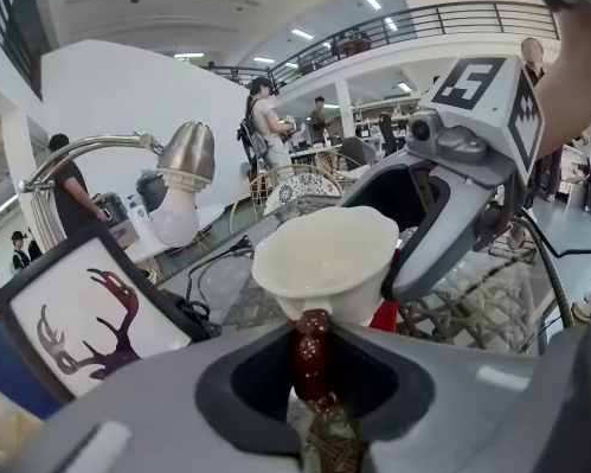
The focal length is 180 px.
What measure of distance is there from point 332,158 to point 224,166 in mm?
1979

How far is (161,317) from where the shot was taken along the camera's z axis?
155 mm

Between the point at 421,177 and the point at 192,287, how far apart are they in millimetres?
383

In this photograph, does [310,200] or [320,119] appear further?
[320,119]

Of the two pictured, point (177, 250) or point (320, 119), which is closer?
point (177, 250)

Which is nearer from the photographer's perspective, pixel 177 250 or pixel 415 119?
pixel 415 119

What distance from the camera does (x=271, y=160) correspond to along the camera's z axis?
161.7 centimetres

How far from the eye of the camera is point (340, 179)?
145.1cm

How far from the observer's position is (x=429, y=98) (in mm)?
103

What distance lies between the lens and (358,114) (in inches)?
147.51

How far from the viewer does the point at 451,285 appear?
18.2 centimetres

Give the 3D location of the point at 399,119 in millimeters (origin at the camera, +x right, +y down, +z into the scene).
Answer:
(2192, -2513, 3021)

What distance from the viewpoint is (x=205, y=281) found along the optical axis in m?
0.32

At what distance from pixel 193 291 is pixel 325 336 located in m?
0.30

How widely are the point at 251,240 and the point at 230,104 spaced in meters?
3.49

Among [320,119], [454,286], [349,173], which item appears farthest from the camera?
[320,119]

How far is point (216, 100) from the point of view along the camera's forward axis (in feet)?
8.26

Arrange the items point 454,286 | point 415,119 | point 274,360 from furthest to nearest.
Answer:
point 454,286, point 415,119, point 274,360

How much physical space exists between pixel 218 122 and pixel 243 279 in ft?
10.98

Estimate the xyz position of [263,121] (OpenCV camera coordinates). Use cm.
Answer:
(-30.0, -103.2, 143.5)

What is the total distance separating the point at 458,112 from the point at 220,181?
3.29 metres

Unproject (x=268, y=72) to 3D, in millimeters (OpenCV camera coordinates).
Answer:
(-913, -4962, 4268)

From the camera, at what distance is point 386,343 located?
65mm
